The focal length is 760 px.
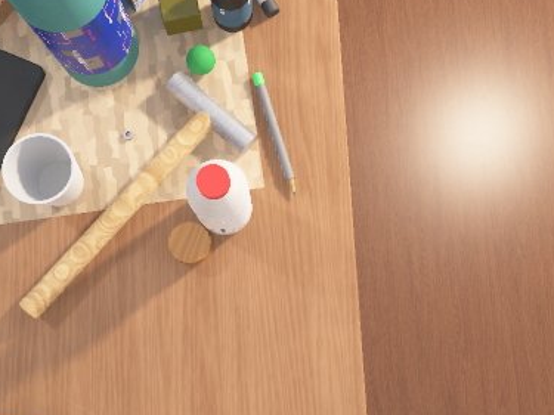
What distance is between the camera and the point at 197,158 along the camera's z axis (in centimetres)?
82.9

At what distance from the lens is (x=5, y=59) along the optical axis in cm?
83.5

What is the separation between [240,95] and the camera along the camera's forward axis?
0.841m

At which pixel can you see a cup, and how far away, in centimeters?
(42, 170), 82.1 centimeters

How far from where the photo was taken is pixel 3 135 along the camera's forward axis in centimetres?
82.1

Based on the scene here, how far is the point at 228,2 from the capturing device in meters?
0.779

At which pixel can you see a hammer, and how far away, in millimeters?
(144, 186), 799 millimeters

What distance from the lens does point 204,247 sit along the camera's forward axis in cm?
79.1

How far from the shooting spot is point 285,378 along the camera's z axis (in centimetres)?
79.2

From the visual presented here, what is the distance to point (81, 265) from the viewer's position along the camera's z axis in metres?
0.791
